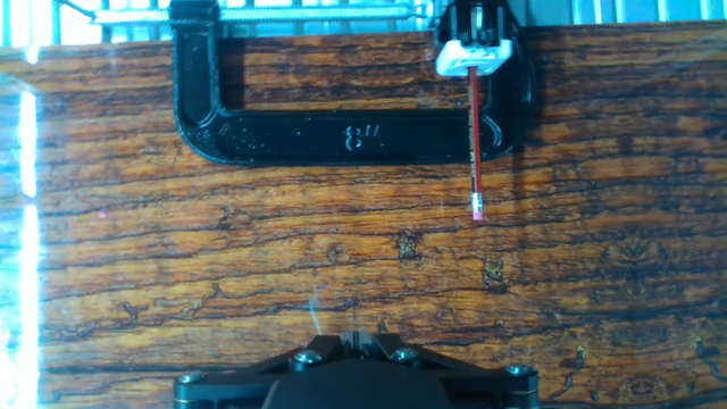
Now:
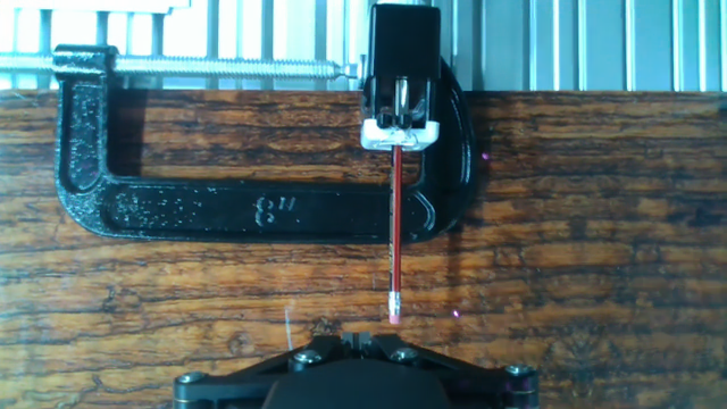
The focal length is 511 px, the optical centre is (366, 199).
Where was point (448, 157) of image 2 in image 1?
[510, 83]
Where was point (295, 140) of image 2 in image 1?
[374, 76]
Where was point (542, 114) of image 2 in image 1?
[588, 44]
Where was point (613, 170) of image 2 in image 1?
[653, 92]
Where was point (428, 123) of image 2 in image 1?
[503, 41]
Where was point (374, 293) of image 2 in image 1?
[449, 208]
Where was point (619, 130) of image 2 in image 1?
[656, 56]
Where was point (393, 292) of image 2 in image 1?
[476, 193]
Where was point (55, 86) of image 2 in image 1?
[165, 38]
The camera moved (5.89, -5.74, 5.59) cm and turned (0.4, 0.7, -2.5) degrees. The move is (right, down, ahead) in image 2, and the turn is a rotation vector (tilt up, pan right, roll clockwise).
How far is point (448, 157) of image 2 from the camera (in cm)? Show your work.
Match in image 1: (510, 83)
Lens distortion: small
Corrected for the turn = (510, 83) rotated by (-0.4, -0.7, 2.5) degrees = (508, 93)
Shift in y = 93 - 157 = -64 px
Pixels from centre = 93 - 199 = -106 px
Depth = (focal length · move down - pixels from centre · move ahead) / shift = (511 · (-5.74) - (-106) · 5.59) / (-64) = (-2933.14 - (-592.54)) / (-64) = -2340.6 / (-64) = 36.6 cm
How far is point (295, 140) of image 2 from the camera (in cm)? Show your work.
Match in image 1: (374, 76)
Lens distortion: small
Corrected for the turn = (374, 76) rotated by (-0.4, -0.7, 2.5) degrees = (373, 80)
Shift in x = 373 - 295 = 78 px
Pixels from centre = 373 - 366 = 7 px
Depth = (focal length · move right - pixels from centre · move ahead) / shift = (511 · 5.89 - 7 · 5.59) / 78 = (3009.79 - 39.13) / 78 = 2970.66 / 78 = 38.1 cm
